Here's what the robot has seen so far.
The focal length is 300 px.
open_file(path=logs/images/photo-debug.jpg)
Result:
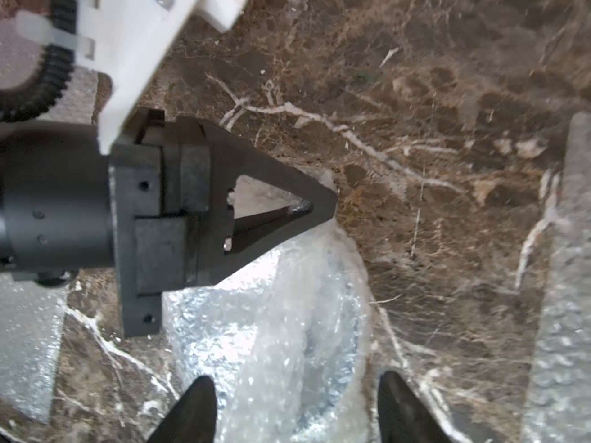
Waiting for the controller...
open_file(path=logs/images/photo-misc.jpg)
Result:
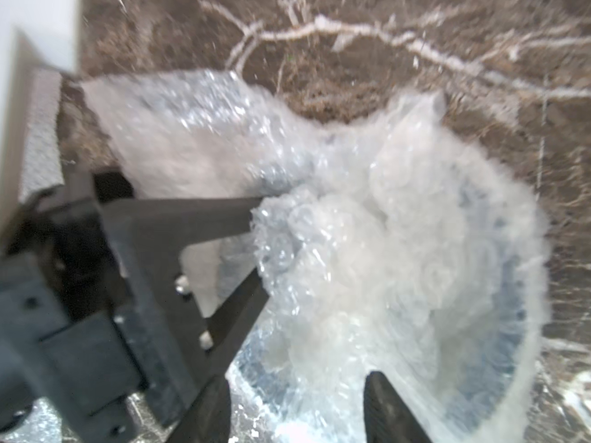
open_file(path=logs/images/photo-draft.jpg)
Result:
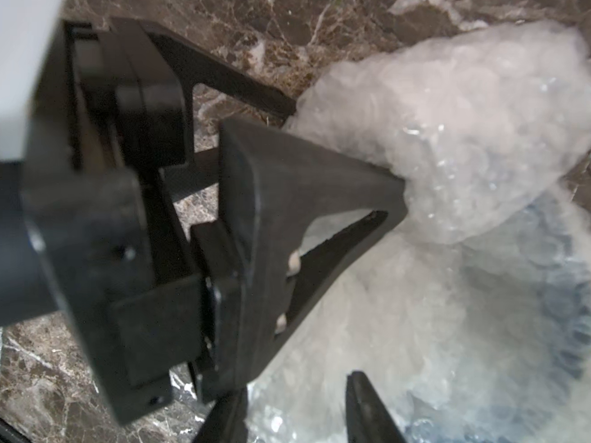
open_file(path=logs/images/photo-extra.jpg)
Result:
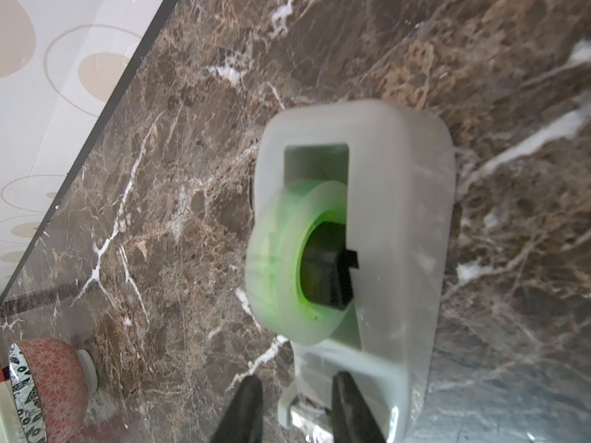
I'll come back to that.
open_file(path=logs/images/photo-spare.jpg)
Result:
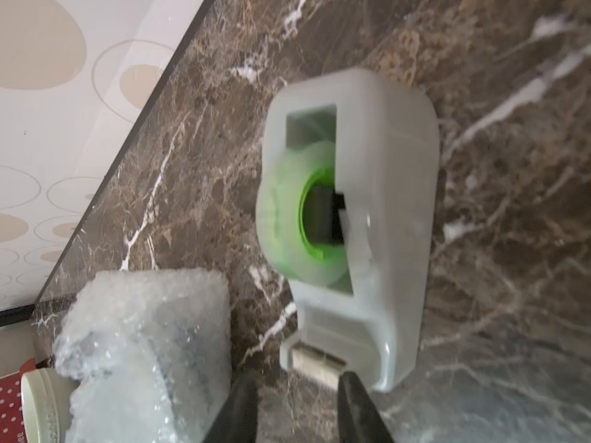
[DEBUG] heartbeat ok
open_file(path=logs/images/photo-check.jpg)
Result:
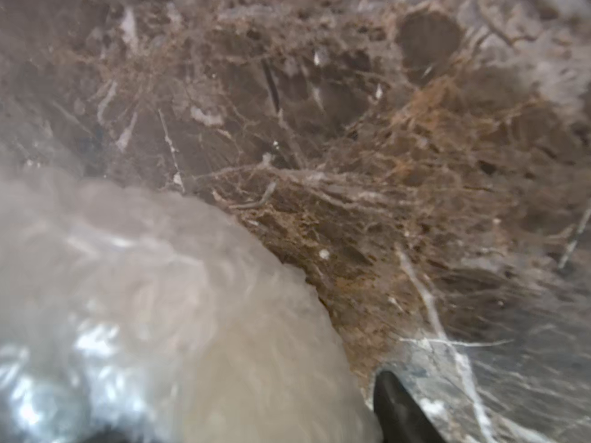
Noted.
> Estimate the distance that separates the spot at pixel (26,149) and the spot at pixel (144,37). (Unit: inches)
4.9 in
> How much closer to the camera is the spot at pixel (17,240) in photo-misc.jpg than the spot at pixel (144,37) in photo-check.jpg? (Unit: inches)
1.2 in
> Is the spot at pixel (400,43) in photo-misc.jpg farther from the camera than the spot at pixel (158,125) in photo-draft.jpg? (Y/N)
Y
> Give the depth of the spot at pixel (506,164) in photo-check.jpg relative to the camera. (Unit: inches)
3.2 in
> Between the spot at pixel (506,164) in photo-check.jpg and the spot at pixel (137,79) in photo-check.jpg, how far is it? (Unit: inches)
5.5 in
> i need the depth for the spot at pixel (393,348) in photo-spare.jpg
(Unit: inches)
4.6 in
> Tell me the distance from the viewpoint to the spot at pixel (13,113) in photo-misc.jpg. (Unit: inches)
3.4 in
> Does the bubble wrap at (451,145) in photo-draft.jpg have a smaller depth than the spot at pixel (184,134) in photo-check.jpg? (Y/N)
Y
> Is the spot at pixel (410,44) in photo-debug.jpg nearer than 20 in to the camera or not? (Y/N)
Y
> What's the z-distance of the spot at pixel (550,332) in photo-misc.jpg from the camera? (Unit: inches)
5.6 in
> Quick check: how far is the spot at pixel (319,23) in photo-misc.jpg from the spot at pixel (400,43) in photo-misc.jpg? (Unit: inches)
1.9 in
